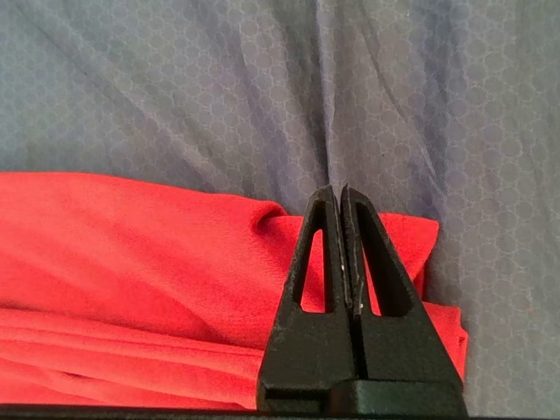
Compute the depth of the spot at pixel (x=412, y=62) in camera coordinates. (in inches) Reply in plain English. The spot at pixel (x=412, y=62) has a depth from the camera of 5.9in.
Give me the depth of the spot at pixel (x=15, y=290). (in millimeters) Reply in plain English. Along the camera's viewing axis, the spot at pixel (x=15, y=290) is 199mm out.
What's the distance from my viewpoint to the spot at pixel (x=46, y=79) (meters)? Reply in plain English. The depth of the spot at pixel (x=46, y=79) is 0.210m.
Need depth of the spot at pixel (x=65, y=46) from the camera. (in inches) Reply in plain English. The camera is separated from the spot at pixel (x=65, y=46) by 8.0in.
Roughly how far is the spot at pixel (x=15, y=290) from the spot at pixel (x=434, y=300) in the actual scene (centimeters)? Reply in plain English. distance from the spot at pixel (x=15, y=290) to the spot at pixel (x=434, y=300) is roughly 20.5cm
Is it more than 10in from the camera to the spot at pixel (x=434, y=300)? No
